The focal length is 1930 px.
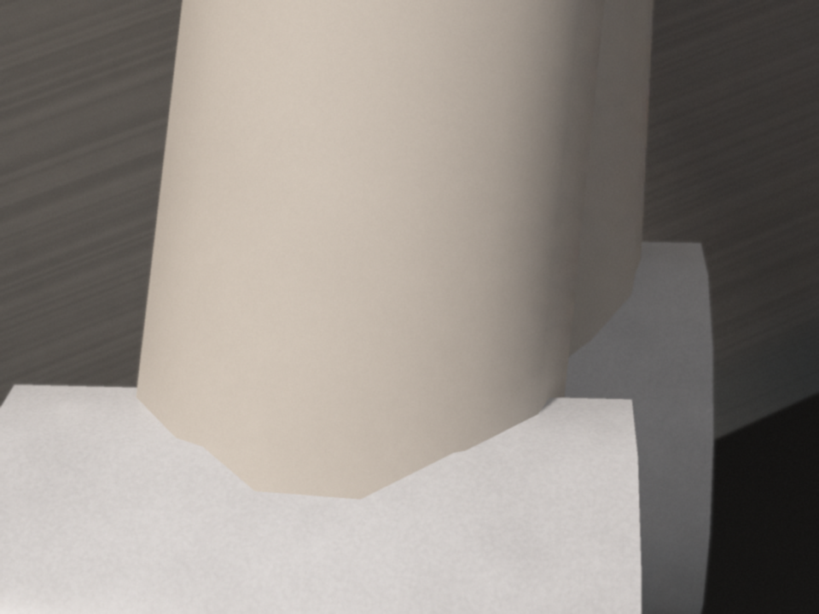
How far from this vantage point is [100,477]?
308 mm

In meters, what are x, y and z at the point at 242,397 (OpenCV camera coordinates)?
(-0.027, 0.014, 0.308)

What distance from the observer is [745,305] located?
0.70 metres

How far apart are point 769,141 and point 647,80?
20.9cm

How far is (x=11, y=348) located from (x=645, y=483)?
0.19 meters

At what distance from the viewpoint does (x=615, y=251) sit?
44.1 cm

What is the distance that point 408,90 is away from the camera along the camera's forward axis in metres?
0.31

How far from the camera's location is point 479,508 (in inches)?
11.87

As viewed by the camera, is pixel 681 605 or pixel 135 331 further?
pixel 135 331

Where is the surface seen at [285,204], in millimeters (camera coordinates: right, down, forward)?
(-20, -16, 309)

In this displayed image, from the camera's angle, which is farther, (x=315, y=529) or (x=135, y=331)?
(x=135, y=331)

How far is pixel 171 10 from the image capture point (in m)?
0.48

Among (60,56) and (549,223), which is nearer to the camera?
(549,223)

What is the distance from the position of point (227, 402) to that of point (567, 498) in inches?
2.22

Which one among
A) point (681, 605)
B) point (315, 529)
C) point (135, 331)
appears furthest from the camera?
point (135, 331)

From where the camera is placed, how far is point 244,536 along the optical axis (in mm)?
299

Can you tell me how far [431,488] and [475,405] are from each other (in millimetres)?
16

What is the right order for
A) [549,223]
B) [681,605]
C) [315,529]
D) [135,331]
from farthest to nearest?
[135,331] → [681,605] → [549,223] → [315,529]

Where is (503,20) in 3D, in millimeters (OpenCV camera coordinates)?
(15, -47, 314)

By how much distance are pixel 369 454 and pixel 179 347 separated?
38 mm

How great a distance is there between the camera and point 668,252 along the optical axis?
0.47 metres

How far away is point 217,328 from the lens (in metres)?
0.31
